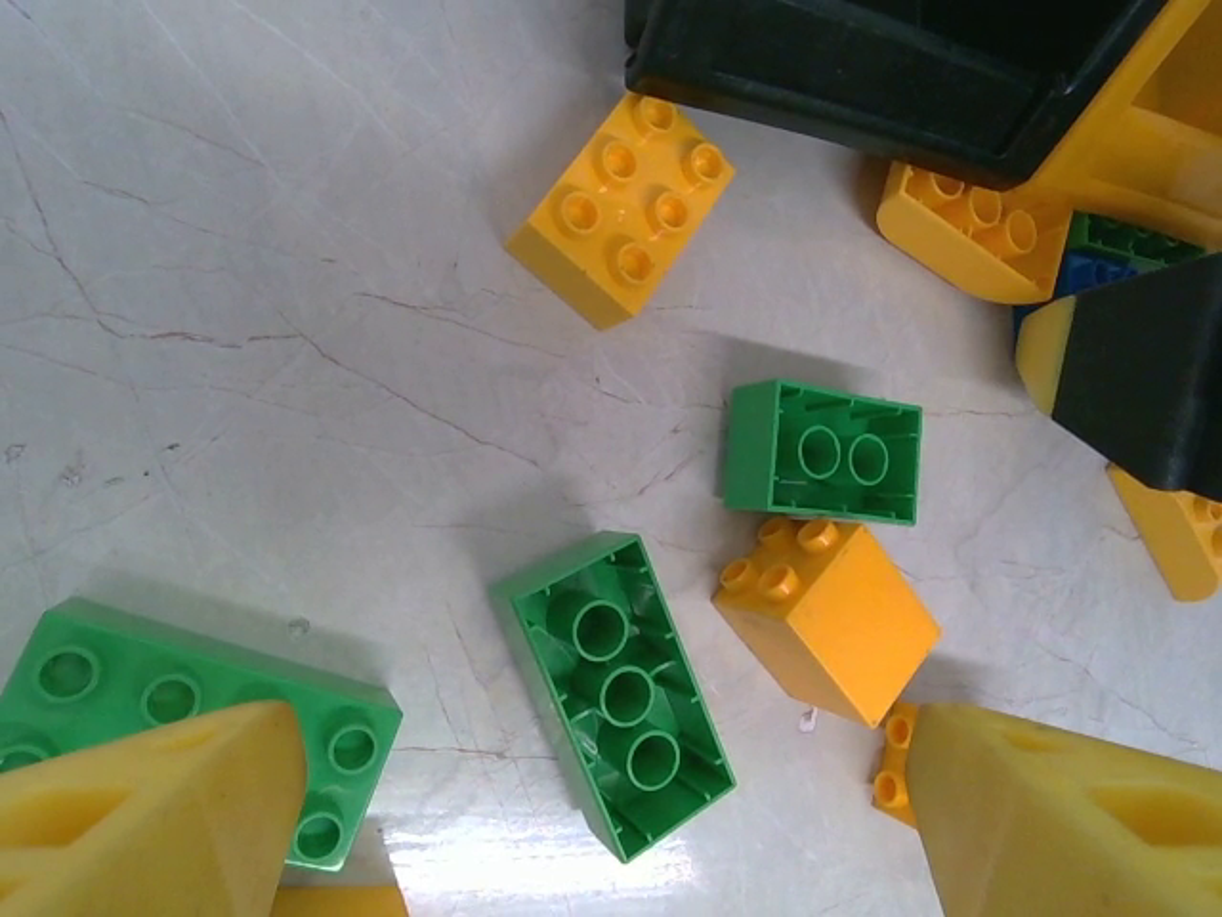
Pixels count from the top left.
- Which way could the yellow brick at (1177,524) slide in the image and risk hitting the orange lego at (821,602), left or right?
- Left.
- Suppose the green brick at (104,673) stays put and the green lego at (812,449) gets nudged away from it. Seen from the camera, does the green lego at (812,449) slide right or left?
- Right.
- Tap the orange lego at (821,602) on its right side, camera view. Does the orange lego at (821,602) end up closer or farther, relative to the yellow brick at (1177,524)?
- Farther.
- If the green brick at (104,673)'s image x-coordinate (increasing rightward) were mistakenly reported using the green lego at (812,449)'s, would the value be too small or too large?
- Too large.
- If this were one lens of a stereo pair, which would show the larger disparity between left and right images: the green brick at (104,673) or the green lego at (812,449)?
- The green brick.
